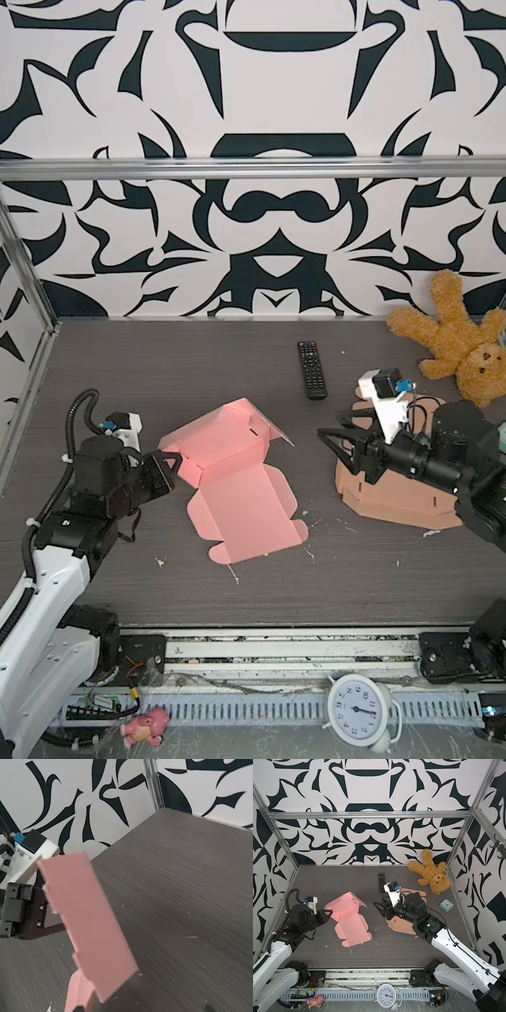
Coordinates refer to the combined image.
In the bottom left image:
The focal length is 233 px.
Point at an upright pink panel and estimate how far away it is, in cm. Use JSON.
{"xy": [88, 922], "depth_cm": 16.3}
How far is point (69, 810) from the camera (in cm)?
72.6
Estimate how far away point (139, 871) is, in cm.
63.9
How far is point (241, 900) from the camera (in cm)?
47.5
